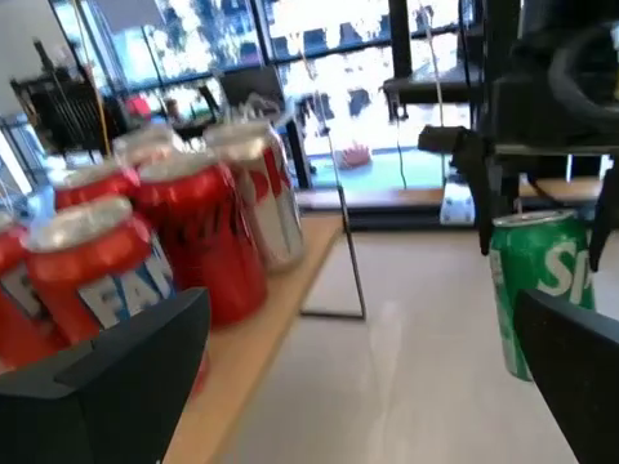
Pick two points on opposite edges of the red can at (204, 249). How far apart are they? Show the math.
True size: about 12.1 cm
Edge pixels: (173, 158), (230, 322)
Size in the image = sqrt((230 - 173)^2 + (322 - 158)^2) = 174 px
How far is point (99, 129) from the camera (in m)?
2.299
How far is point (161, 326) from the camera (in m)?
0.082
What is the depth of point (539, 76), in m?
0.256
